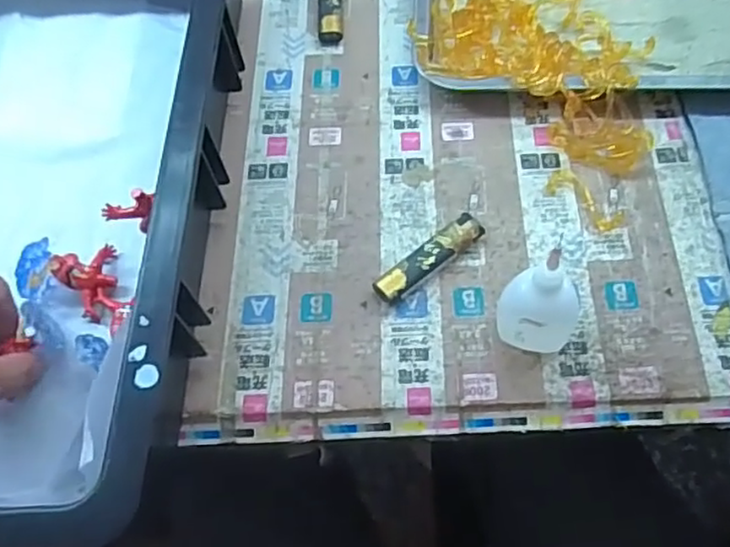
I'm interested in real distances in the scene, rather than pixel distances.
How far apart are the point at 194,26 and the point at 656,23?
1.134ft

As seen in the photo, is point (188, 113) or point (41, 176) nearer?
point (188, 113)

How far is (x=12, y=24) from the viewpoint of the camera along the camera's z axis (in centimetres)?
54.2

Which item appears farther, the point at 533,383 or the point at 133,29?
the point at 133,29

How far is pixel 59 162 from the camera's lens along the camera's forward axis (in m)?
0.49

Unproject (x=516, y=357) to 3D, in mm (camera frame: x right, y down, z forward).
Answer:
(92, 51, 394)

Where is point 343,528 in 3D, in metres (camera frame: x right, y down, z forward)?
(-0.016, 0.214, 0.564)

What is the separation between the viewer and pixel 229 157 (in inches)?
18.70

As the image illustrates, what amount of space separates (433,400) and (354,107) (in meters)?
0.23

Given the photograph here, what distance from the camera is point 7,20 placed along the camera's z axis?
544 millimetres

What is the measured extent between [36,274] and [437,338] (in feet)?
0.81

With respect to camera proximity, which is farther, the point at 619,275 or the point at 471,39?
the point at 471,39

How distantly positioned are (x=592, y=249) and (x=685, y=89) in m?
0.16

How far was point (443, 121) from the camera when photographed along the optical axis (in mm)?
477

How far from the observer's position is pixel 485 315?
1.337 ft

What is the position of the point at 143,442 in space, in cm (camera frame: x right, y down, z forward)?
(-9.6, 7.4, 30.3)

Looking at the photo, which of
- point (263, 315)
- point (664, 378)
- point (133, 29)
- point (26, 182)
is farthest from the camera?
point (133, 29)

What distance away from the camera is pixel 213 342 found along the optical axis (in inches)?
16.39

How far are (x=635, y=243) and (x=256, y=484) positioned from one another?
0.35 m

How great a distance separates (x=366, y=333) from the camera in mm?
410

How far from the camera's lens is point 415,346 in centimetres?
40.3

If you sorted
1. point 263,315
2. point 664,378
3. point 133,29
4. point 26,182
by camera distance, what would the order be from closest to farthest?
point 664,378
point 263,315
point 26,182
point 133,29

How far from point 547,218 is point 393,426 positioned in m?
0.17
